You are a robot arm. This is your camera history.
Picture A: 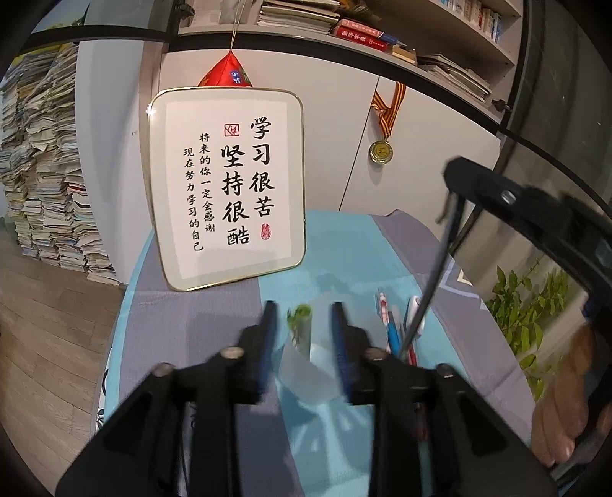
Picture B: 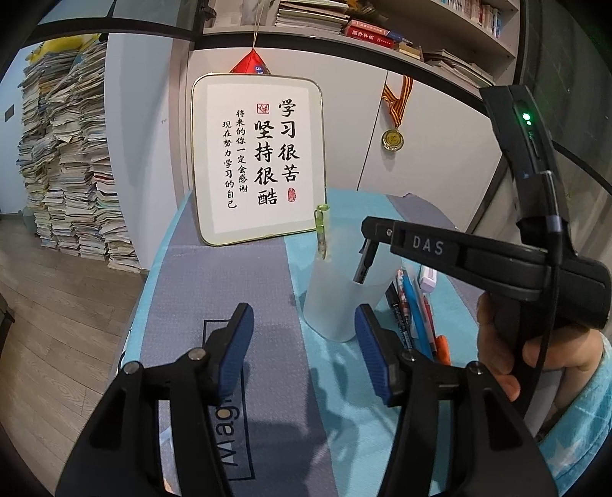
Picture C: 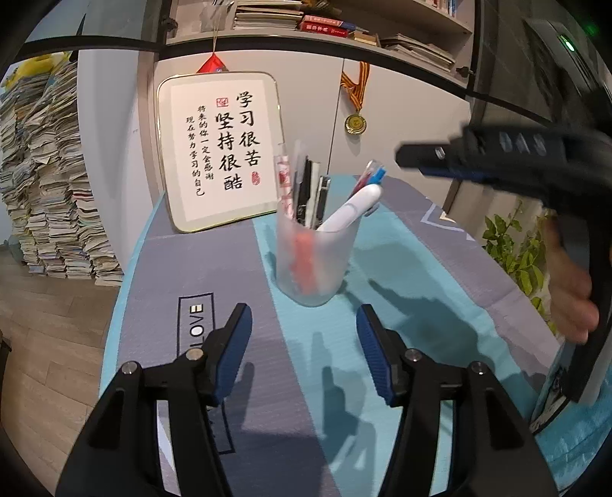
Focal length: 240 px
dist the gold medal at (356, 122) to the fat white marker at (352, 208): 54.4 centimeters
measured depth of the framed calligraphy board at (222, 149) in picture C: 30.2 centimeters
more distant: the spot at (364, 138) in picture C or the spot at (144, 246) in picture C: The spot at (364, 138) in picture C
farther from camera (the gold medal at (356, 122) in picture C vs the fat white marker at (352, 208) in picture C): The gold medal
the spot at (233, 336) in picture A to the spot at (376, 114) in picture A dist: 56.3 centimeters
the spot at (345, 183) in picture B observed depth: 67.8 centimeters
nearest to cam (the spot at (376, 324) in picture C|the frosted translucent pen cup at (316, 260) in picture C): The spot at (376, 324) in picture C
